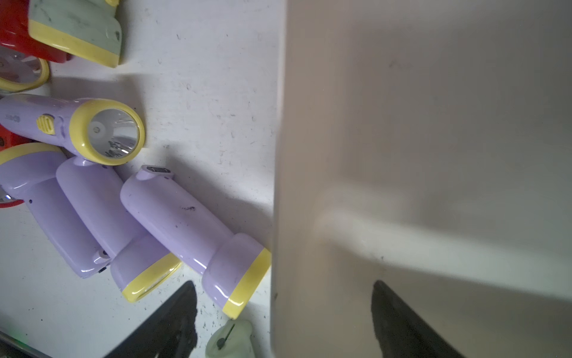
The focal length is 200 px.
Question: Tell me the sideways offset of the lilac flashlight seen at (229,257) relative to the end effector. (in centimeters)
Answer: 3.6cm to the left

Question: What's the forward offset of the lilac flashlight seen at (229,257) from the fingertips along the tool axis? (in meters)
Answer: 0.031m

